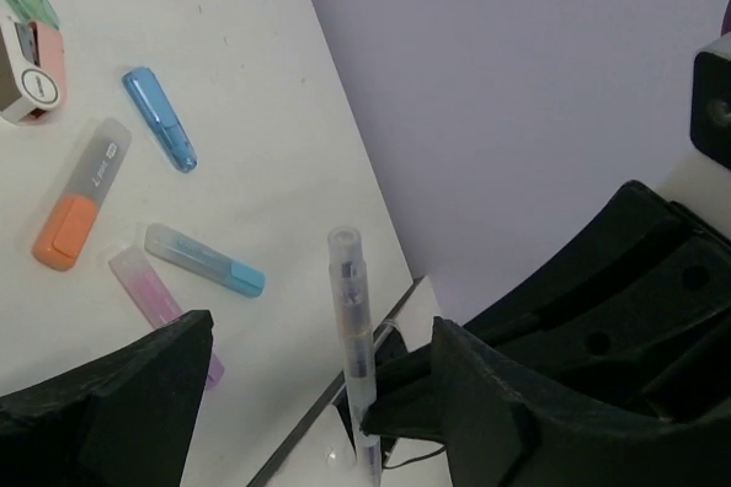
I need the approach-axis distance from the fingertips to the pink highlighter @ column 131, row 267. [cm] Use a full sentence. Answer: Depth-wise, along the approach, the pink highlighter @ column 131, row 267 lies in front of the fingers by 12.5 centimeters.
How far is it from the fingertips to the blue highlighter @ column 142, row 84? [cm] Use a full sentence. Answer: The gap between the jaw tips and the blue highlighter @ column 142, row 84 is about 30.4 centimeters.
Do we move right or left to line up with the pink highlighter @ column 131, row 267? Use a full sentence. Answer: With respect to the fingers, the pink highlighter @ column 131, row 267 is located on the left.
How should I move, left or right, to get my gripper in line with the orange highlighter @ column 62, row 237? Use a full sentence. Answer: To reach the orange highlighter @ column 62, row 237, the hand has to go left.
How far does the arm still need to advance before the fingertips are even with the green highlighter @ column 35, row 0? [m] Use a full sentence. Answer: The forward offset of the green highlighter @ column 35, row 0 from the gripper's fingertips along the gripper's axis is 0.246 meters.
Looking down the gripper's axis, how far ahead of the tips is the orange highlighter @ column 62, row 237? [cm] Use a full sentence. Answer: Depth-wise, along the approach, the orange highlighter @ column 62, row 237 lies in front of the fingers by 10.9 centimeters.
